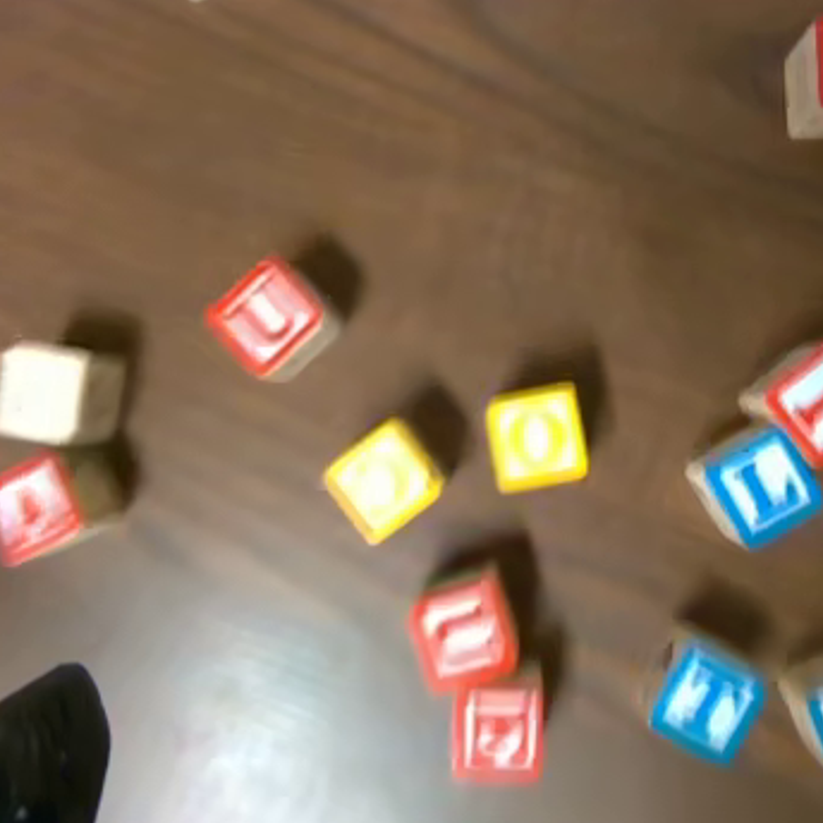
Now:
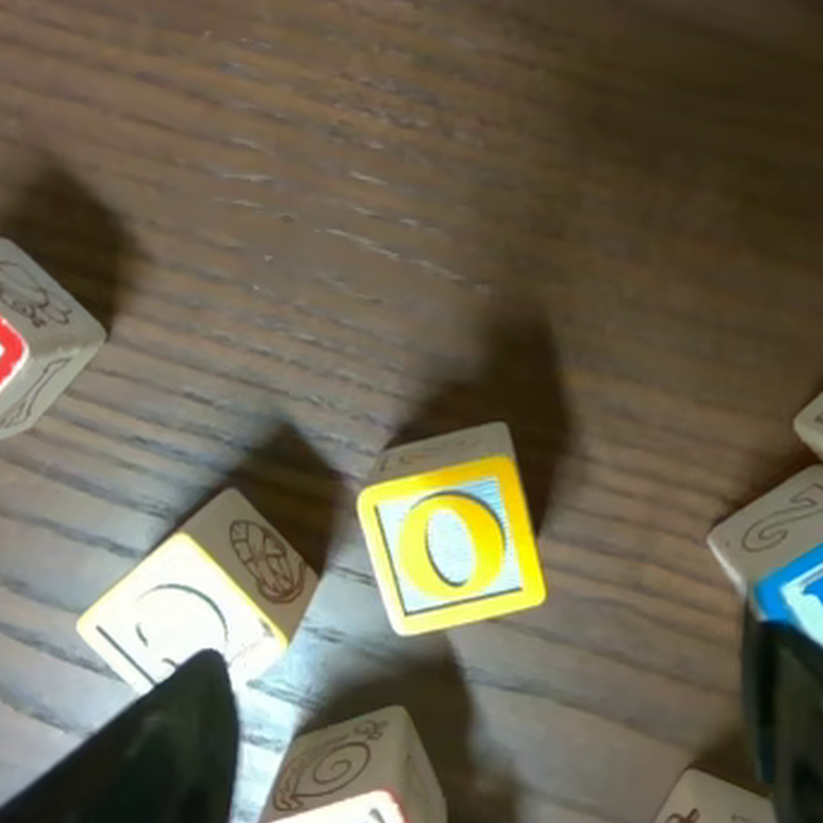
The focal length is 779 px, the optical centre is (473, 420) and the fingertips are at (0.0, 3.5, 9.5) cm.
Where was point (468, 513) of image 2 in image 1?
[548, 422]
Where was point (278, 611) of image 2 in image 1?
[435, 475]
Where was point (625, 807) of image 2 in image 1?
[630, 647]
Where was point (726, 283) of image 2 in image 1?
[697, 315]
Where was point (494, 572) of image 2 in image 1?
[559, 458]
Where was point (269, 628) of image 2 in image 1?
[429, 484]
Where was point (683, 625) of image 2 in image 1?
[670, 525]
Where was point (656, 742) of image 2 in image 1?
[650, 603]
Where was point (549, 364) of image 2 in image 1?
[594, 358]
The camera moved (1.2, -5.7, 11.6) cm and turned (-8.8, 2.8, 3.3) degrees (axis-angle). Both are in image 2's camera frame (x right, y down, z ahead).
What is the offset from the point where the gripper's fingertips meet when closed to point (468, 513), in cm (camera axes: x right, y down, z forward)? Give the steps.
In image 1: (548, 422)
Lens distortion: small
Corrected for the turn = (548, 422) rotated by (8.8, -2.8, -3.3) degrees = (507, 298)
Shift in y = 298 - 513 = -215 px
Pixels from centre = 298 - 420 = -122 px
Depth = (focal length * move down - pixels from centre * move ahead) / shift = (779 * (-5.7) - (-122) * 11.6) / (-215) = (-4440.3 - (-1415.2)) / (-215) = -3025.1 / (-215) = 14.1 cm
Right of the camera = (x - centre x) * depth / focal length = (468 - 473) * 14.1 / 779 = -0.1 cm
Down from the camera = (y - centre y) * depth / focal length = (513 - 420) * 14.1 / 779 = 1.7 cm
Offset = (right, down, depth) - fingertips = (-0.1, 1.7, 14.1) - (0.0, 3.5, 9.5) = (-0.1, -1.8, 4.6) cm
If I closed now, would that point be between the fingertips? no
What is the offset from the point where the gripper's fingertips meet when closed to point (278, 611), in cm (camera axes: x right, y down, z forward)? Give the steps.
In image 1: (435, 475)
Lens distortion: small
Corrected for the turn = (435, 475) rotated by (8.8, -2.8, -3.3) degrees = (396, 358)
Shift in y = 358 - 611 = -253 px
Pixels from centre = 358 - 420 = -62 px
Depth = (focal length * move down - pixels from centre * move ahead) / shift = (779 * (-5.7) - (-62) * 11.6) / (-253) = (-4440.3 - (-719.2)) / (-253) = -3721.1 / (-253) = 14.7 cm
Right of the camera = (x - centre x) * depth / focal length = (278 - 473) * 14.7 / 779 = -3.7 cm
Down from the camera = (y - centre y) * depth / focal length = (611 - 420) * 14.7 / 779 = 3.6 cm
Offset = (right, down, depth) - fingertips = (-3.7, 3.6, 14.7) - (0.0, 3.5, 9.5) = (-3.7, 0.1, 5.2) cm
If I closed now, would that point be between the fingertips? no
